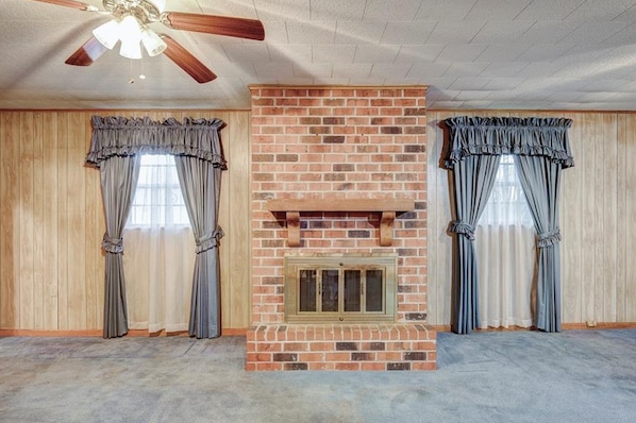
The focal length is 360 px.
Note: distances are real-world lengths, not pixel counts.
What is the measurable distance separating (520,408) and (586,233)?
7.99 feet

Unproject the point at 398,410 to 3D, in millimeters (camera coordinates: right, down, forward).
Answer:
(489, 1214, 2193)

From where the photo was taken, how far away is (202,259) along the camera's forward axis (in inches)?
142

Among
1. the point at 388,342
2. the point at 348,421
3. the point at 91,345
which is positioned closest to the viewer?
the point at 348,421

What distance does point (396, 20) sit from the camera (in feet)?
6.73

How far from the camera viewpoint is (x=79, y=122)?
3775 millimetres

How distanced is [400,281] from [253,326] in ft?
4.08

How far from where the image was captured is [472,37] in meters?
2.23

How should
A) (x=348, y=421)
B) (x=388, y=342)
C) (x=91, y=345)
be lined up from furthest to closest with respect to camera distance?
(x=91, y=345)
(x=388, y=342)
(x=348, y=421)

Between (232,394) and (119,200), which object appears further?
(119,200)

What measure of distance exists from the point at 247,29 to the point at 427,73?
1669 millimetres

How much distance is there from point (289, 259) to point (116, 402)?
148 centimetres

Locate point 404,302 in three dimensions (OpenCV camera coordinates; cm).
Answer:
(71, 75, 297)

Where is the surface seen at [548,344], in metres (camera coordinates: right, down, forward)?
(2.09, 1.21, 3.25)

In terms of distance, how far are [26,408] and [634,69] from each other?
15.7 ft

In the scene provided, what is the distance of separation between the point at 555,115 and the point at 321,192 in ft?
8.88

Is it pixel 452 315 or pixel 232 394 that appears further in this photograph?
pixel 452 315

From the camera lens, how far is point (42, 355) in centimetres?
316

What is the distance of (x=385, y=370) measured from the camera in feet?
9.10

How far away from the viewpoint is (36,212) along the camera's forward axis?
3.77 m

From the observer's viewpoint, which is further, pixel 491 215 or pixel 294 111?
pixel 491 215

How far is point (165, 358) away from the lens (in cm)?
305

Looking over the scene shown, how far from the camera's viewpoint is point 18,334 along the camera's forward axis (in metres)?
3.72
